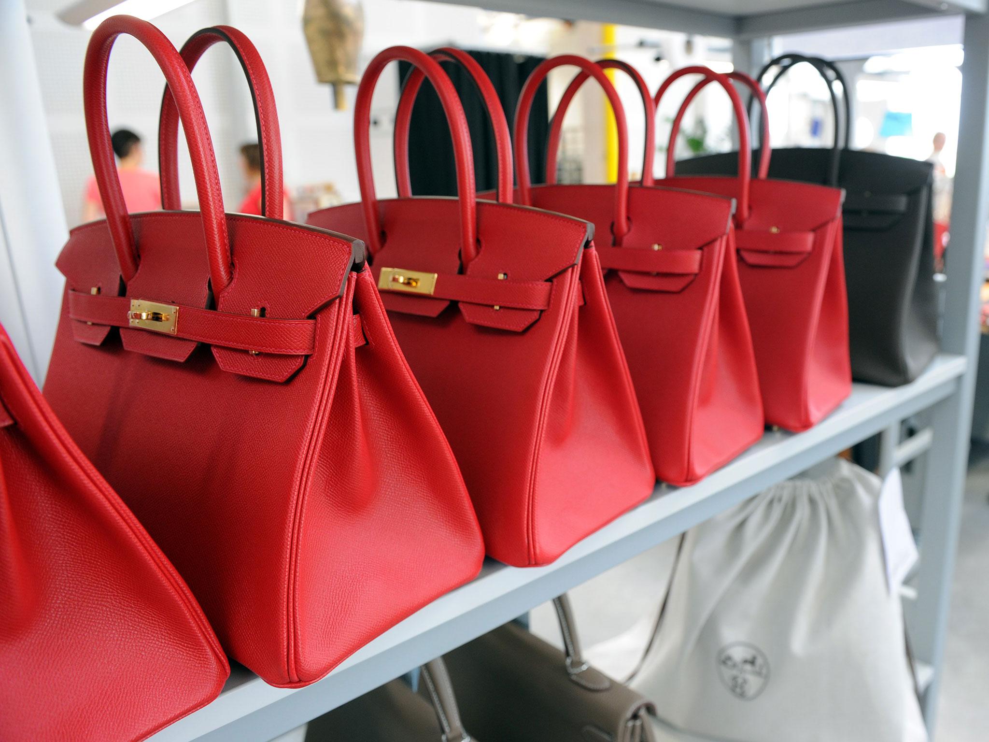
Prompt: In the actual world, the white paper near (896, 532) is how far from the black leather handbag near (867, 237)?
Response: 35.1 centimetres

Prompt: Depth reading at the red leather handbag near (252, 403)?
Response: 62.5 centimetres

Prompt: Quick one: the white paper near (896, 532) nearer the lens than the leather flap near (188, 280)?
Response: No

Prompt: What's the depth of pixel (649, 242) in this frame?
Response: 83.2 centimetres

Prompt: Depth ordering question: the gold hardware near (406, 281) in front of the black leather handbag near (867, 237) relative to the camera?
Response: Yes

